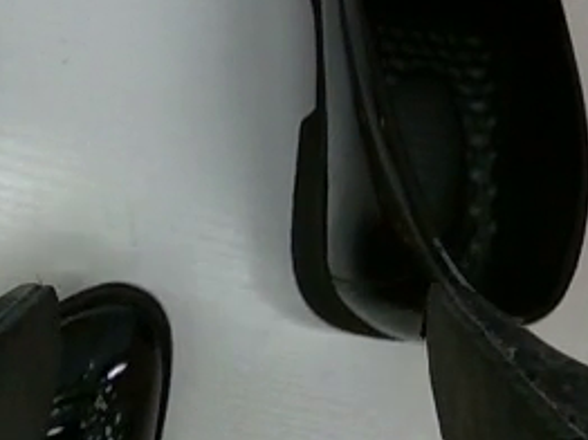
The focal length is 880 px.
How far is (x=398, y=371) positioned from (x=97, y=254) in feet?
0.419

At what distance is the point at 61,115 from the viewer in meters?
0.315

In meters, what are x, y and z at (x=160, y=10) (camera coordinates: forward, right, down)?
(0.327, -0.050, -0.079)

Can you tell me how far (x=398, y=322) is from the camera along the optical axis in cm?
29.0

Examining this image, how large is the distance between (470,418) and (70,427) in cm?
17.6

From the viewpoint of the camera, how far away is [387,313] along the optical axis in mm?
286

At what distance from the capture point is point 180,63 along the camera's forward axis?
32.9 centimetres

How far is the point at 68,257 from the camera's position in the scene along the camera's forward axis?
315 mm

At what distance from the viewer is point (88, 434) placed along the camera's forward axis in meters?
0.268

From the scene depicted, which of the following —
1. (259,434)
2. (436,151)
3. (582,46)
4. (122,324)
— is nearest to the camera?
(122,324)

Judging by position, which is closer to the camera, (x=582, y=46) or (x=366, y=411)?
(x=366, y=411)

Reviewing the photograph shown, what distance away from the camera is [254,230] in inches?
13.25

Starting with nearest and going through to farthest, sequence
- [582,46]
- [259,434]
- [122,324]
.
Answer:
[122,324] → [259,434] → [582,46]

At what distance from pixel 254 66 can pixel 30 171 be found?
93 millimetres

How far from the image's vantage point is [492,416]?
107 millimetres

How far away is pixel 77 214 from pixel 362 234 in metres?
0.109

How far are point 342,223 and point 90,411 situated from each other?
3.85 inches

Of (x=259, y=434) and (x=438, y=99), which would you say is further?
(x=259, y=434)

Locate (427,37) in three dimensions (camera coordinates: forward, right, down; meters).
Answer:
(0.301, 0.046, -0.063)

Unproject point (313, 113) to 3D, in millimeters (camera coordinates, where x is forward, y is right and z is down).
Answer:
(342, 7, -41)

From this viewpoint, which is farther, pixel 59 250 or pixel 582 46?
pixel 582 46

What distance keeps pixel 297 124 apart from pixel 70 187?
9.0cm

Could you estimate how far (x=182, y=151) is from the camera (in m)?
0.329
